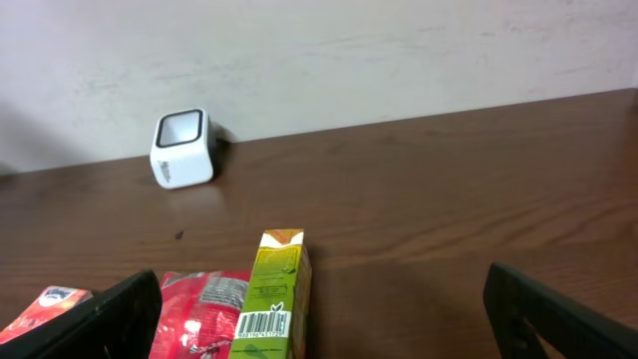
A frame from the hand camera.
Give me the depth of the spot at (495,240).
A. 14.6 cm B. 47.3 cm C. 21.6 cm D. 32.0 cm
D. 32.0 cm
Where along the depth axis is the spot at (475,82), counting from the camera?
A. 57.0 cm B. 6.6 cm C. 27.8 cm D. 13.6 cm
A. 57.0 cm
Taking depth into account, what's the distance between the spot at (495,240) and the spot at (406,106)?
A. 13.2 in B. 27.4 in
A. 13.2 in
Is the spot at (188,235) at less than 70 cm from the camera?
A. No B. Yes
B. Yes
